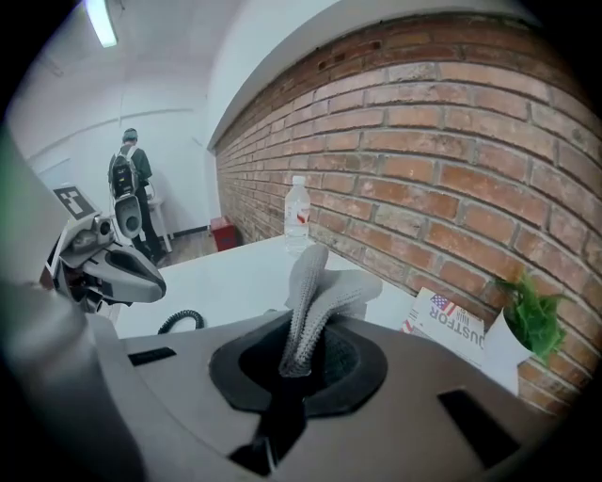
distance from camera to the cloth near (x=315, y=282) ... 10.6 cm
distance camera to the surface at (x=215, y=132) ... 112.2 cm
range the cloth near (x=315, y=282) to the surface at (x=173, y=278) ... 39.8 cm
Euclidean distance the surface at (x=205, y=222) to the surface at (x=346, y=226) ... 277.0 cm
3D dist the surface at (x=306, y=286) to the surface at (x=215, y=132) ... 177.6 cm
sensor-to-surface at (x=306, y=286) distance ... 10.3 cm
